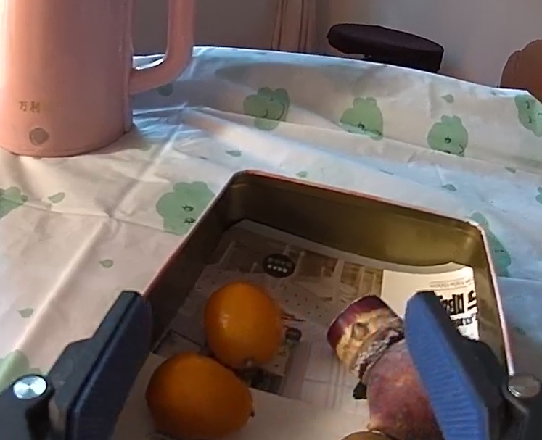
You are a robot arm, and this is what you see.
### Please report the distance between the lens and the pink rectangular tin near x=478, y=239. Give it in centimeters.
23.1cm.

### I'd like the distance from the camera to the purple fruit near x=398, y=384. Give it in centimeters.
15.0cm.

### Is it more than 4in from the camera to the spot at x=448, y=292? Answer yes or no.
Yes.

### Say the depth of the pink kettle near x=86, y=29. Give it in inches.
12.0in.

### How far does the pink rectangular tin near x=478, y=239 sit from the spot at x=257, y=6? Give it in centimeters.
212.8cm.

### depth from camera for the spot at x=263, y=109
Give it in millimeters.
418mm.

